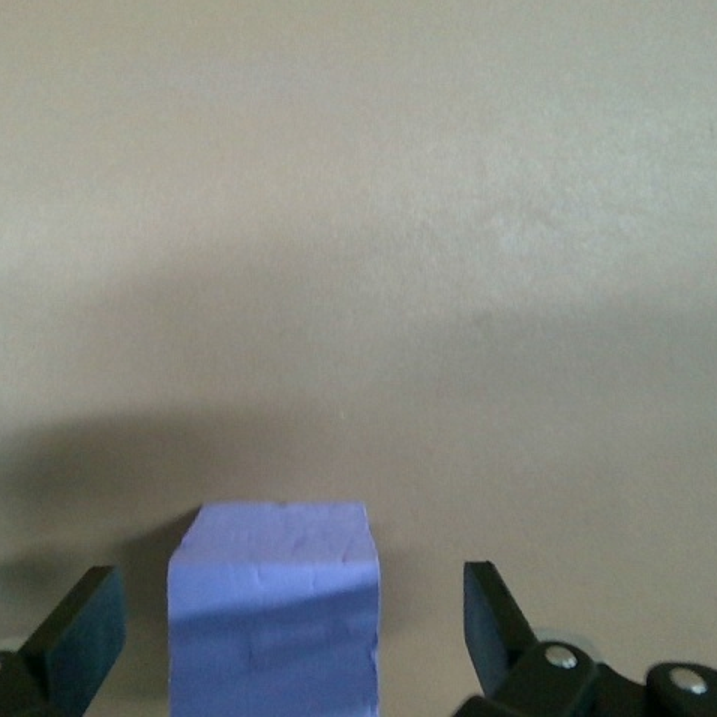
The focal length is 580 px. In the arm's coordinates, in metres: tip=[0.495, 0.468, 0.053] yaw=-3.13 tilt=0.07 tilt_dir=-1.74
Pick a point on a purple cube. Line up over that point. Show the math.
Purple cube: pixel (273, 612)
Where the gripper would land: (295, 570)
Error right in the image ≈ -0.005 m
Error up in the image ≈ -0.010 m
Image right, in the arm's axes = (cos(yaw), sin(yaw)) = (cos(-3.13), sin(-3.13)) = (-1.000, -0.012)
Image up, in the arm's axes = (-sin(yaw), cos(yaw)) = (0.012, -1.000)
Move = error right * image right + error up * image up = -0.005 * (-1.000, -0.012) + (-0.010) * (0.012, -1.000) = (0.005, 0.010) m
Goal = tip + move = (0.495, 0.468) + (0.005, 0.010) = (0.500, 0.478) m
Distance to move = sqrt(0.005^2 + 0.010^2) = 0.011 m
Lined up already (within 0.02 m)? 0.011 < 0.02, so yes
